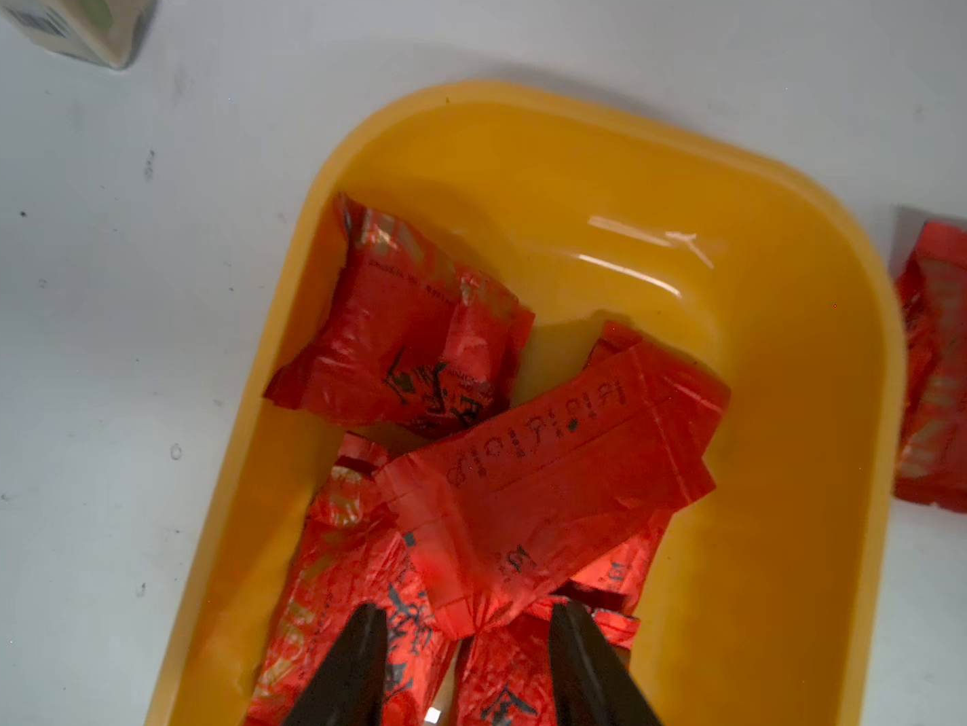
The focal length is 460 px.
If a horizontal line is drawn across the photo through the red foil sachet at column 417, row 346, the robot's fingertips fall below it.
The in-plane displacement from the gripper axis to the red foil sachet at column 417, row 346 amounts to 16mm left and 31mm up.
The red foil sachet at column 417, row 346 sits 70mm from the gripper's fingertips.
